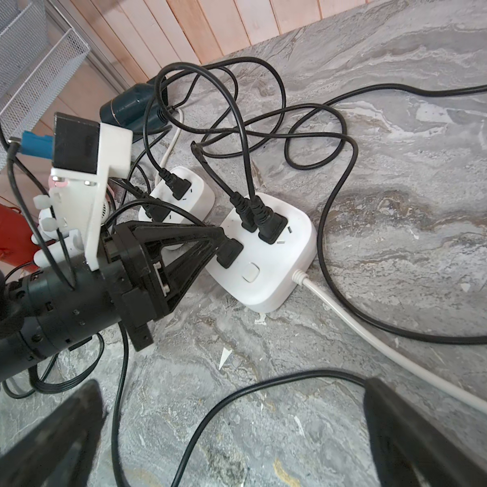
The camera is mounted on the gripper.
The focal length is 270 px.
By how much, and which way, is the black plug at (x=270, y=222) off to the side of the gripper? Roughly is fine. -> right 3 centimetres
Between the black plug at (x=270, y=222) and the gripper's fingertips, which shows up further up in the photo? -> the black plug at (x=270, y=222)
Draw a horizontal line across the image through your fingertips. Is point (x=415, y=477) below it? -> yes
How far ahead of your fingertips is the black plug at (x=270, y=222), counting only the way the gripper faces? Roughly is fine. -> approximately 17 centimetres
